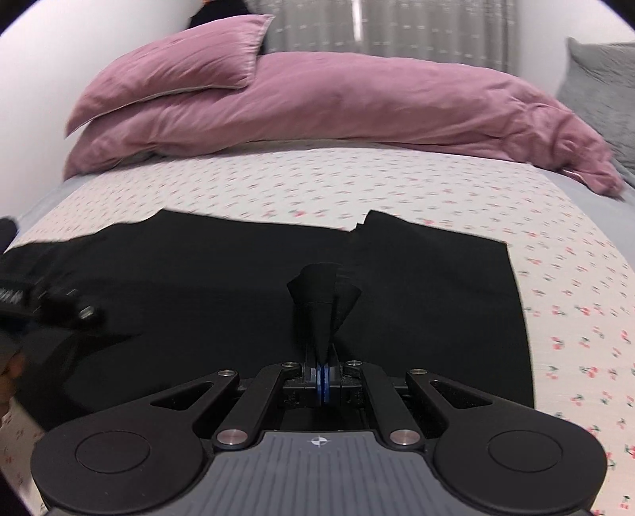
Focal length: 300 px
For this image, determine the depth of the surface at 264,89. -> 21.6 inches.
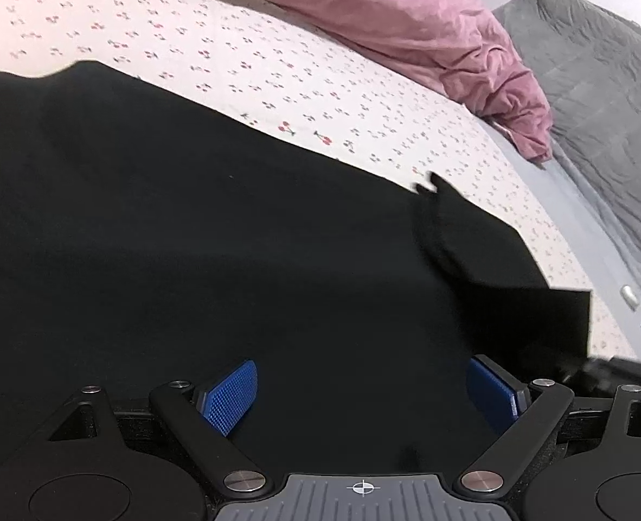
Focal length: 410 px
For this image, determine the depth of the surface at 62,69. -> 8.3 inches.
